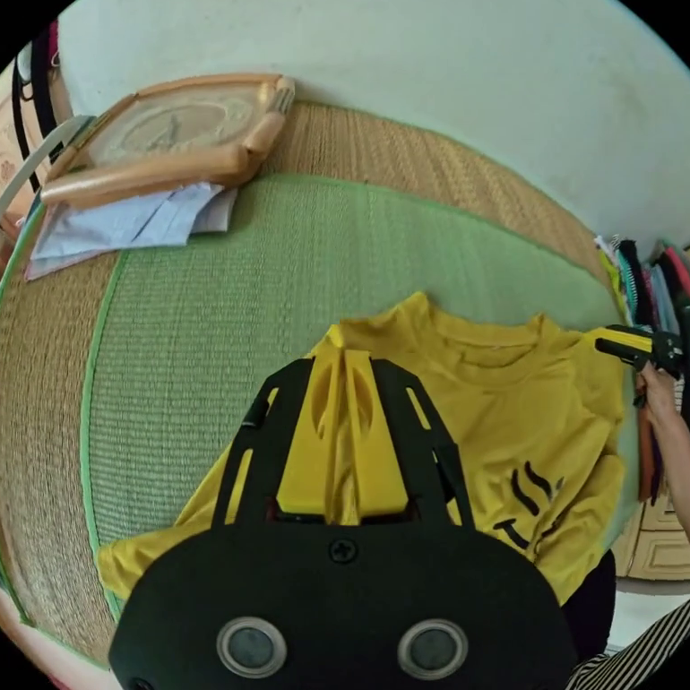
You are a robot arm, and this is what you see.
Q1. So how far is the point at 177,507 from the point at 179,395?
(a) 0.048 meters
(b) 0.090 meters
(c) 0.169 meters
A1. (b)

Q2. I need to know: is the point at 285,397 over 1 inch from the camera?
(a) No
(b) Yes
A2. (b)

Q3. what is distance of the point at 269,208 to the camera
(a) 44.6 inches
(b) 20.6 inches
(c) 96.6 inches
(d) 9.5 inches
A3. (d)

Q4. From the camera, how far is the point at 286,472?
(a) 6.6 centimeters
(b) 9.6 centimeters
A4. (a)

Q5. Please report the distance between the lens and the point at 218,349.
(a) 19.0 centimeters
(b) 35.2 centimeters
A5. (a)

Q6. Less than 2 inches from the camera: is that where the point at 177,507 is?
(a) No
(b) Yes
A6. (a)

